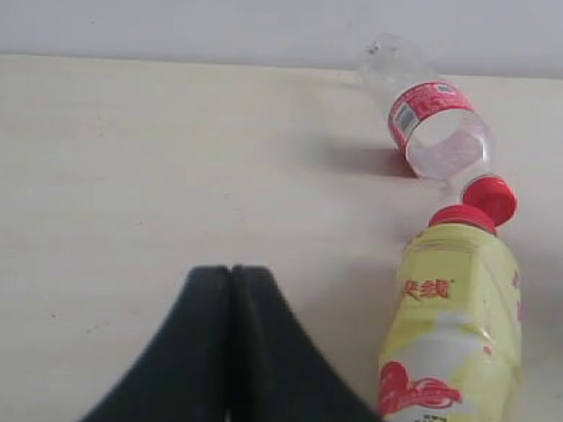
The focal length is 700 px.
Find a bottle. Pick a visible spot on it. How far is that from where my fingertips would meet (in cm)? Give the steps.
Where the fingertips would meet: pixel (238, 319), depth ≈ 12.0 cm
Bottle: pixel (449, 378), depth ≈ 29.6 cm
Forward = object depth − fingertip depth = 29.6 − 12.0 = 17.6 cm
Right of the fingertips ≈ 9.0 cm
Down from the fingertips ≈ 7.1 cm
Distance = √(forward² + right² + down²) = √(17.6² + 9.0² + 7.1²) = 21.0 cm
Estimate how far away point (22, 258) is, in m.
0.421
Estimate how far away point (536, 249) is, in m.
0.480
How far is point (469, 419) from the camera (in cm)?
27.8
